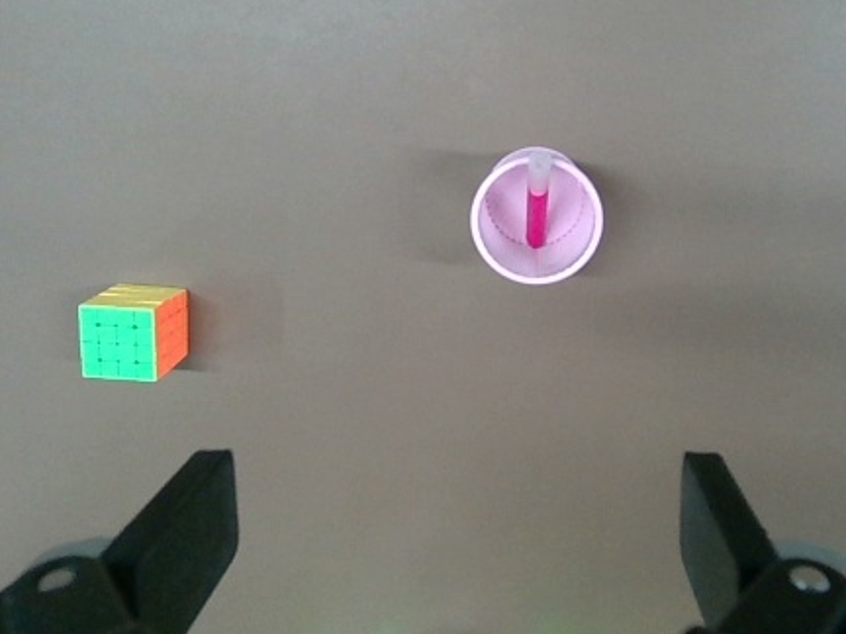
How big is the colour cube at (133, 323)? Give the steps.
Real size ≈ 8.0 cm
Edge pixels: (133, 284), (133, 380)
Size in pixels = 380 - 284 = 96 px
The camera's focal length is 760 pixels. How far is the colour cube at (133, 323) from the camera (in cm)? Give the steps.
Distance from the camera = focal length × real size / size in pixels = 760 × 8.0 / 96 = 63.3 cm
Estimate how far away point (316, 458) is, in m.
0.664
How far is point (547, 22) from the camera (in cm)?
59.2
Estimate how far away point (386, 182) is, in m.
0.618
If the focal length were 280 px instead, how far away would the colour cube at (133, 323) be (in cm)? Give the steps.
Distance from the camera = focal length × real size / size in pixels = 280 × 8.0 / 96 = 23.3 cm
